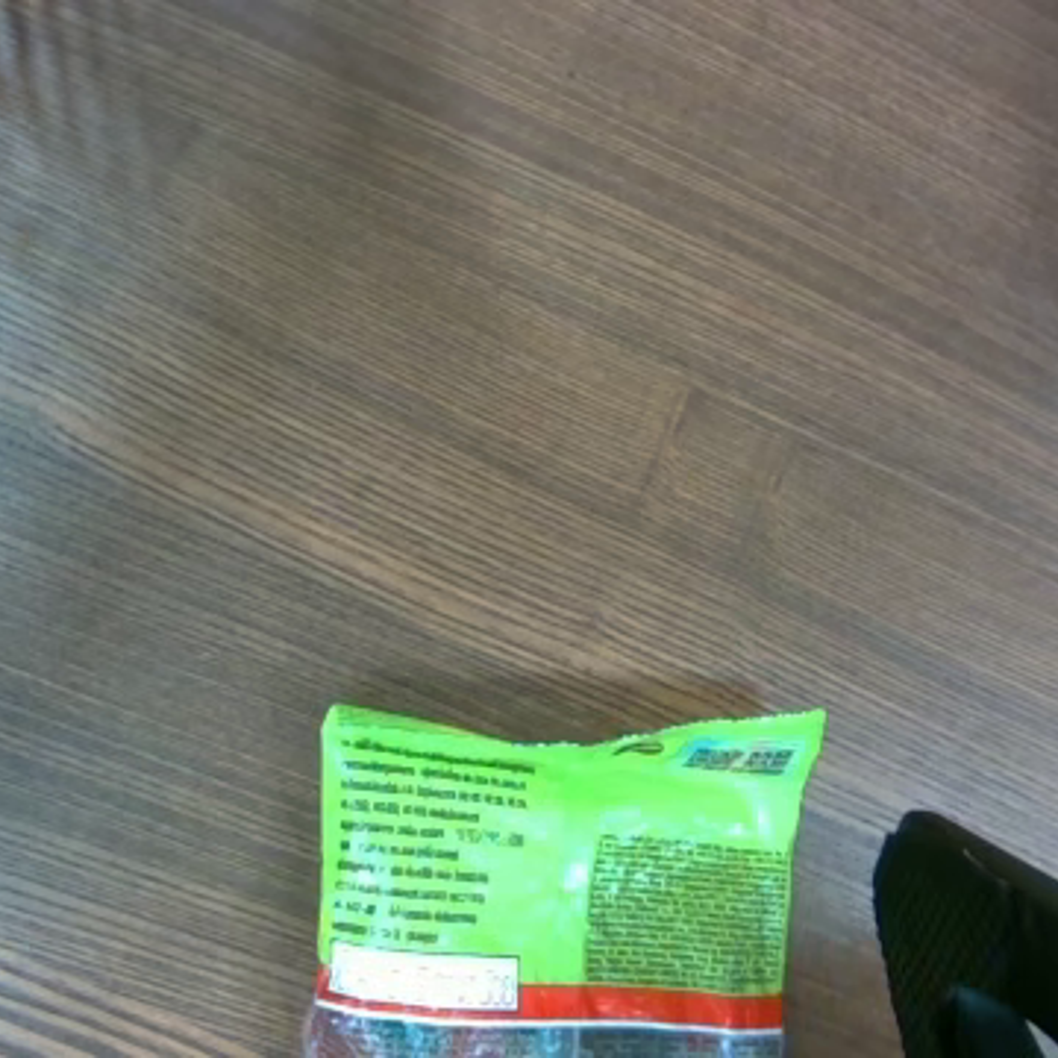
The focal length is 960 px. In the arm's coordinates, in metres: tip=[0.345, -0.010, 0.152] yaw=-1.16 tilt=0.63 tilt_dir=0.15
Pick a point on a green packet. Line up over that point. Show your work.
Green packet: pixel (559, 877)
Going straight down, the gripper lands at: (295, 746)
Offset right in the picture ≈ 0.067 m
Offset up in the picture ≈ -0.031 m
Picture right, in the arm's axes = (cos(yaw), sin(yaw)) = (cos(-1.16), sin(-1.16)) = (0.399, -0.917)
Picture up, in the arm's axes = (-sin(yaw), cos(yaw)) = (0.917, 0.399)
Move = offset right × picture right + offset up × picture up = 0.067 × (0.399, -0.917) + (-0.031) × (0.917, 0.399) = (-0.002, -0.074) m
Target = tip + move = (0.345, -0.010) + (-0.002, -0.074) = (0.343, -0.084) m
Distance to move = √((-0.002)² + (-0.074)²) = 0.074 m
Lined up before moving (within 0.02 m)? 0.074 ≥ 0.02, so no
